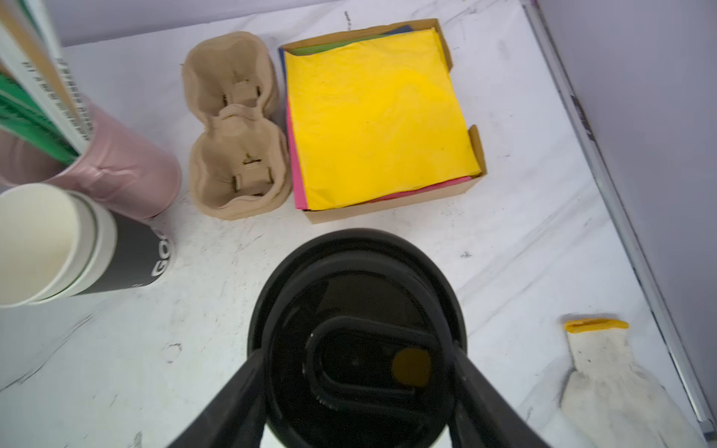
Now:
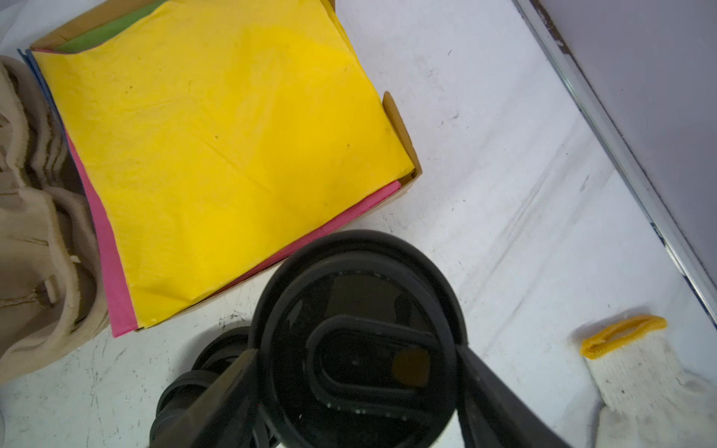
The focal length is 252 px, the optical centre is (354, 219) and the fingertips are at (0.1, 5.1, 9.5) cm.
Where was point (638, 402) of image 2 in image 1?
[599, 372]
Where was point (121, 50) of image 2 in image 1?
[323, 61]
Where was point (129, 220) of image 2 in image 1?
[309, 152]
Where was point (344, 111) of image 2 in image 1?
[445, 129]
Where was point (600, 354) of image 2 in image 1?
[578, 331]
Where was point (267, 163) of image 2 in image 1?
[392, 145]
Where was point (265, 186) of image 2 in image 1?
[388, 157]
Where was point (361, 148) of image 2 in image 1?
[450, 152]
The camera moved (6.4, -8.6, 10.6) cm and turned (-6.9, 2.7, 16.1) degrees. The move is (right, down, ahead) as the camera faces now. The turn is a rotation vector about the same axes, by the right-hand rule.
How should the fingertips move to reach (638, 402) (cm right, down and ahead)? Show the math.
In image 1: (599, 372)
Lens distortion: small
Corrected for the turn = (599, 372) rotated by (6.9, -2.7, -16.1) degrees = (592, 264)
Parallax in y = 264 - 402 = -138 px
Pixels from centre = 264 - 219 = 45 px
Depth = (focal length * move down - pixels from centre * move ahead) / parallax = (252 * (-8.6) - 45 * 10.6) / (-138) = (-2167.2 - 477) / (-138) = -2644.2 / (-138) = 19.2 cm
Right of the camera ≈ 21.7 cm
Down from the camera ≈ 13.1 cm
Offset = (right, down, depth) - fingertips = (21.7, 13.1, 19.2) - (0.1, 5.1, 9.5) = (21.6, 8.0, 9.7) cm
Would closing now pinch that exact spot? no
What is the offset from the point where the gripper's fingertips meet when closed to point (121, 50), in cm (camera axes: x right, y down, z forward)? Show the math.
In image 1: (323, 61)
Lens distortion: small
Corrected for the turn = (323, 61) rotated by (6.9, -2.7, -16.1) degrees = (256, 32)
Parallax in x = 256 - 121 = 135 px
Pixels from centre = 256 - 354 = -98 px
Depth = (focal length * move right - pixels from centre * move ahead) / parallax = (252 * 6.4 - (-98) * 10.6) / 135 = (1612.8 - (-1038.8)) / 135 = 2651.6 / 135 = 19.6 cm
Right of the camera ≈ -18.2 cm
Down from the camera ≈ -12.2 cm
Offset = (right, down, depth) - fingertips = (-18.2, -12.2, 19.6) - (0.1, 5.1, 9.5) = (-18.3, -17.3, 10.1) cm
Would closing now pinch that exact spot? no
